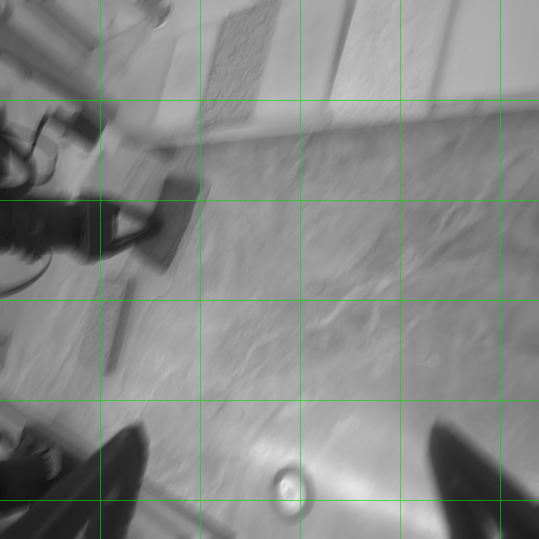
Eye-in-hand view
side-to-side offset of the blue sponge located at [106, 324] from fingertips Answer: 24.8 centimeters left
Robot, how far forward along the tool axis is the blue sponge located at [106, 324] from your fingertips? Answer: 28.8 centimeters
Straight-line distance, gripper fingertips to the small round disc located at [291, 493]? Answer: 21.9 centimeters
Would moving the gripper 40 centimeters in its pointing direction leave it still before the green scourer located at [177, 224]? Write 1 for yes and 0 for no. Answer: 0
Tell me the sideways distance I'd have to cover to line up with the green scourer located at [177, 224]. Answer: 13.9 centimeters left
